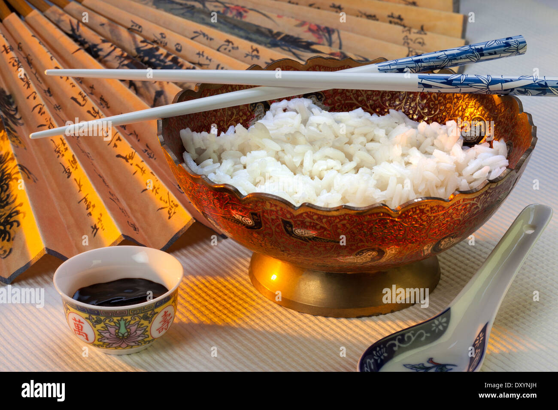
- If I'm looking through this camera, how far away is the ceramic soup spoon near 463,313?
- 32.9cm.
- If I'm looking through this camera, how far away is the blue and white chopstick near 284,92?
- 34.7cm.
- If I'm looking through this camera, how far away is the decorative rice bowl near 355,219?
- 29.7cm.
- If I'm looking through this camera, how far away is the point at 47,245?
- 36.2cm.
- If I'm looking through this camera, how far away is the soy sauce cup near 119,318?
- 30.8cm.
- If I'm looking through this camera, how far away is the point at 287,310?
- 35.1cm.
